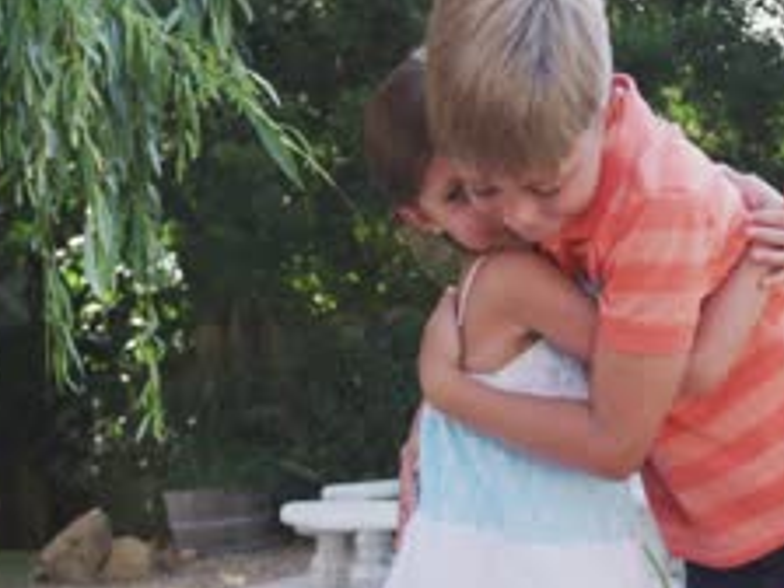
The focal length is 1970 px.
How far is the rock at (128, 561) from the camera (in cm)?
889.8
